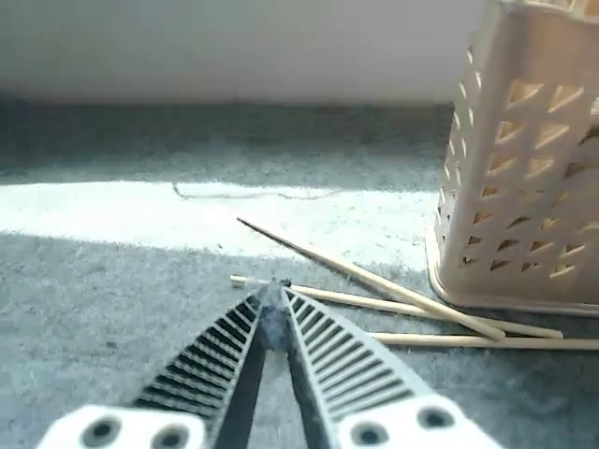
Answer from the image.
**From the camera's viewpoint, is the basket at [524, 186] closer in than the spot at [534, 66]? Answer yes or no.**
no

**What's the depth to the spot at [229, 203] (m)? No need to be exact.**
approximately 0.33 metres

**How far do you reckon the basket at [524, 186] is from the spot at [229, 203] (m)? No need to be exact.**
approximately 0.21 metres

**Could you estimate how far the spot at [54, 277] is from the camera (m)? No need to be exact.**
approximately 0.28 metres

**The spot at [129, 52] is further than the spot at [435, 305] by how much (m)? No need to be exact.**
approximately 0.20 metres

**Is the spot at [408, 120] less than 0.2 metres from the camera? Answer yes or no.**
no

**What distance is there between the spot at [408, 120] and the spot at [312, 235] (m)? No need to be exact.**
approximately 0.19 metres

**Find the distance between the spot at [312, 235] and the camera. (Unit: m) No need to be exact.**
approximately 0.30 metres

